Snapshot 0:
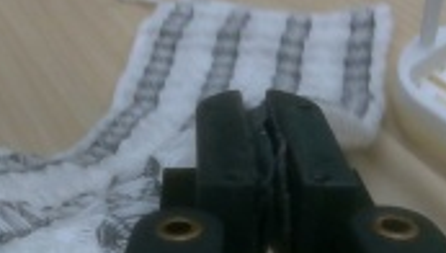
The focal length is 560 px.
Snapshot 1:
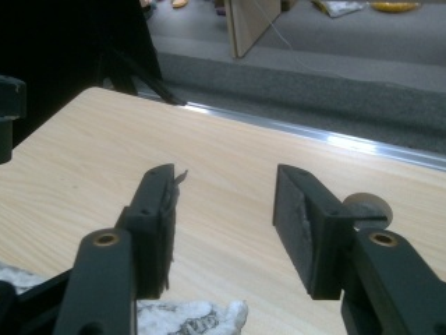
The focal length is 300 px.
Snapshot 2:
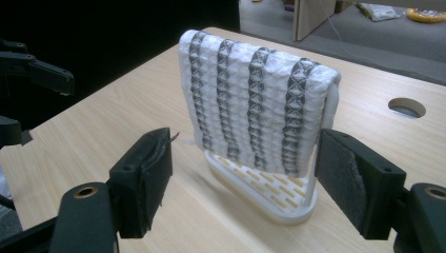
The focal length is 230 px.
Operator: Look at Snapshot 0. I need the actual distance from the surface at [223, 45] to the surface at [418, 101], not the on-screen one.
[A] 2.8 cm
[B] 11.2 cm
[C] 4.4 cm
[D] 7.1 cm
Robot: B
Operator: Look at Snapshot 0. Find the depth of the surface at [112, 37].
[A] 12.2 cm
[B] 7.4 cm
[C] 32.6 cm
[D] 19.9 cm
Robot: C
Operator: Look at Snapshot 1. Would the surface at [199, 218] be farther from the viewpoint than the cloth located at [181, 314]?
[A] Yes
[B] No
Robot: A
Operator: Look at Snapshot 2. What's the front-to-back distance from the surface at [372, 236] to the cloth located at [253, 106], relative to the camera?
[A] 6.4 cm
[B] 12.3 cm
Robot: B
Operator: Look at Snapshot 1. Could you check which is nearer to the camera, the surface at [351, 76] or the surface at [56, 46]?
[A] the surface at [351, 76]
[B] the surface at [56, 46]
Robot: B
